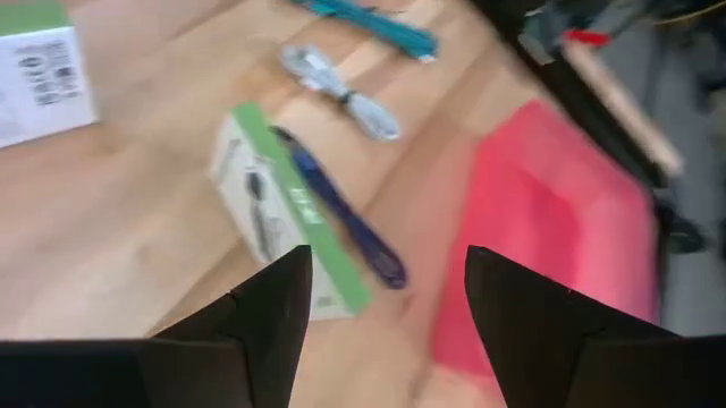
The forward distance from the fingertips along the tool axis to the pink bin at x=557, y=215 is 0.294 m.
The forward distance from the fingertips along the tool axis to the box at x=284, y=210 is 0.071 m.
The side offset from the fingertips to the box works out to 0.048 m to the left.
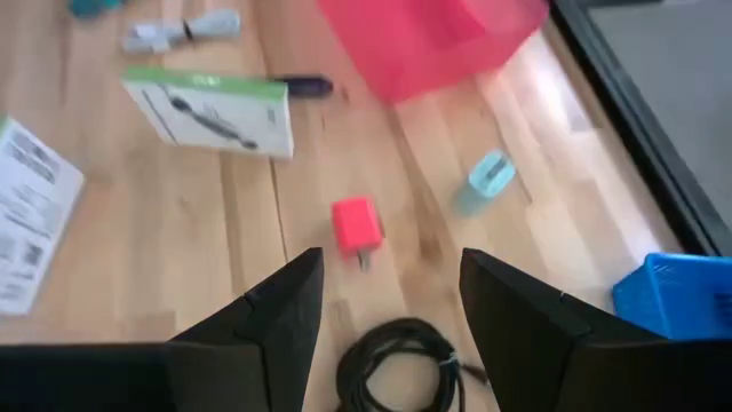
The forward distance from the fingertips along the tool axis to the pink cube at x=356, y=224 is 0.168 m.
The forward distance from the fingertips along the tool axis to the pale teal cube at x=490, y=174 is 0.201 m.
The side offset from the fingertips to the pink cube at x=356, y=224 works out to 0.017 m to the left.
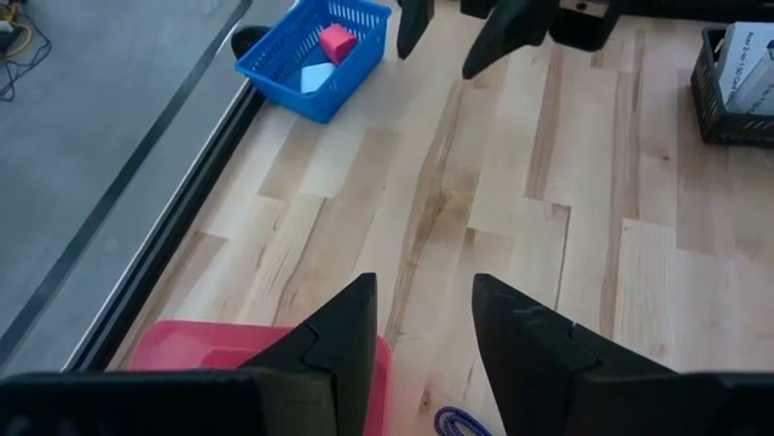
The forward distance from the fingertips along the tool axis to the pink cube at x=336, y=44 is 0.381 m.
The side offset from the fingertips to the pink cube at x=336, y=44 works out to 0.071 m to the left.
